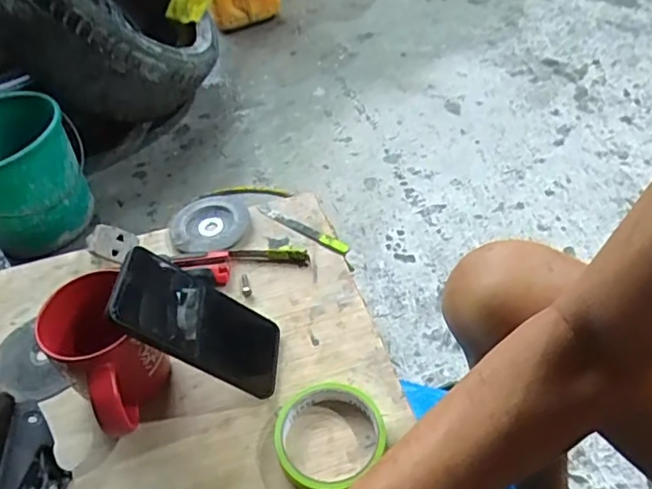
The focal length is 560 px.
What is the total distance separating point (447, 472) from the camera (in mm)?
335

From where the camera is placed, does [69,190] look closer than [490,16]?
Yes

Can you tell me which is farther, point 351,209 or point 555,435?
point 351,209

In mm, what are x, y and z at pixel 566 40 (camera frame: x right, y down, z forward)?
(632, -538, 1477)

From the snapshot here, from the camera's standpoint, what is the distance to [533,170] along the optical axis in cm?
118.8

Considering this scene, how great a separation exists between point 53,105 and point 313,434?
3.048 ft

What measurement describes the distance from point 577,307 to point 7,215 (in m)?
1.052

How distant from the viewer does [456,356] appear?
0.935 m

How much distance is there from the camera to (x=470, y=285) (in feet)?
1.551

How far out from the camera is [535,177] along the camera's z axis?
3.859 ft

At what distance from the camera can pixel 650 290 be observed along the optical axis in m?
0.318

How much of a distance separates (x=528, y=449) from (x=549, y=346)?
0.065 metres

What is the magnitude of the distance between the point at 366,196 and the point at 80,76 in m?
0.637

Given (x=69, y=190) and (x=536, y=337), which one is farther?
(x=69, y=190)

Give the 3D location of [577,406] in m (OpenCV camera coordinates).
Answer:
(0.157, 0.102, 0.359)

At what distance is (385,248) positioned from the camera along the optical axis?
110.0 cm

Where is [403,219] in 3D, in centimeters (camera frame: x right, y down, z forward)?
(15.7, -5.1, 114.0)

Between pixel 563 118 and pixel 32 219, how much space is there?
1.168 meters

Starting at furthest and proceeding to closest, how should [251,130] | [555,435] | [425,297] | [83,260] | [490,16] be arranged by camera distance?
1. [490,16]
2. [251,130]
3. [425,297]
4. [83,260]
5. [555,435]

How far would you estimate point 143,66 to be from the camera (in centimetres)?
116.1

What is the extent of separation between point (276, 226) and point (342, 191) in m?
0.573

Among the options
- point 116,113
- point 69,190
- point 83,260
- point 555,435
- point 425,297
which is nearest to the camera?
point 555,435

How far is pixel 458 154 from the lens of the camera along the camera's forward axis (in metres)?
1.244
